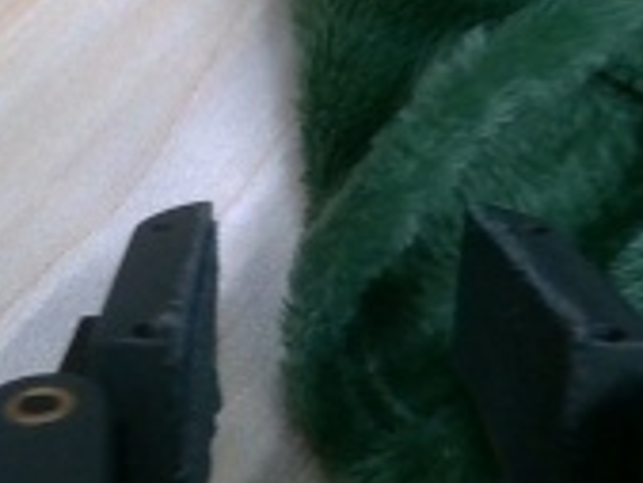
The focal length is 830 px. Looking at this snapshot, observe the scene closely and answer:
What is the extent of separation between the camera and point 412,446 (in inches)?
3.95

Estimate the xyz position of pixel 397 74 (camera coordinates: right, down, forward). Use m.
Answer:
(0.010, -0.022, 0.110)

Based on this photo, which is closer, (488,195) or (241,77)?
(488,195)

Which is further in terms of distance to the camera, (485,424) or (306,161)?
(306,161)

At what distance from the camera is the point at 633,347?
2.82 inches

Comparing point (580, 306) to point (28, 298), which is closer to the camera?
point (580, 306)

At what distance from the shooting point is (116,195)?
0.122 m

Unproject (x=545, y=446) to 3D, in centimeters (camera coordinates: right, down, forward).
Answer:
(2.0, 1.9, 7.7)

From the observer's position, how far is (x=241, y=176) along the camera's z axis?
0.416 feet

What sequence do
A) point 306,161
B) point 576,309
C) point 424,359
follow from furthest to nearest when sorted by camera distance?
point 306,161
point 424,359
point 576,309

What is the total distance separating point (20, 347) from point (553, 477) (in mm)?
72

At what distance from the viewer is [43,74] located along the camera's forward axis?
0.427 ft

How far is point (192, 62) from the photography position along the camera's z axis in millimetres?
135

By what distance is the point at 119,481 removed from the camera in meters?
0.071

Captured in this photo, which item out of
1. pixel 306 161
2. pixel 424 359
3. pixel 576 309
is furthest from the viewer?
pixel 306 161

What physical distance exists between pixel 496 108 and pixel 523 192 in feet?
0.051

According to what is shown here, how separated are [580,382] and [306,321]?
1.31 inches

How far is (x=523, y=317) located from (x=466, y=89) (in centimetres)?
2.7

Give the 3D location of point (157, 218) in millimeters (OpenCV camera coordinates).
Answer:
(-19, -3, 95)

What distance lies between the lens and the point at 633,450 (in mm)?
74

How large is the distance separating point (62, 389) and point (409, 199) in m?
0.040

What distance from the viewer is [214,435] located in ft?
0.356

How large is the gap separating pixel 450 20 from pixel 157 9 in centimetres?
5.3
